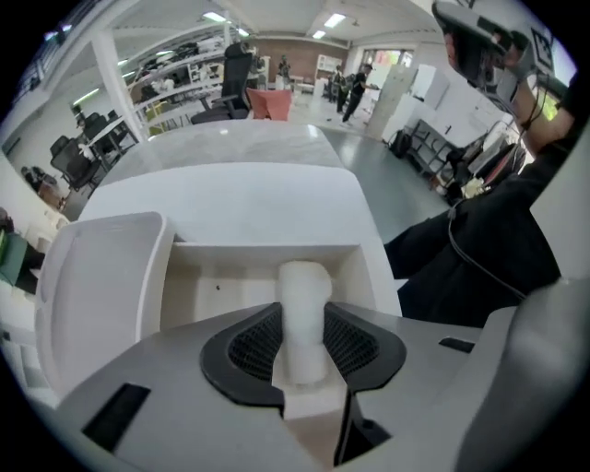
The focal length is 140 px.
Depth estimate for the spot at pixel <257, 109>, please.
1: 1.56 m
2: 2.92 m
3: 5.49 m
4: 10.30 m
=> 1
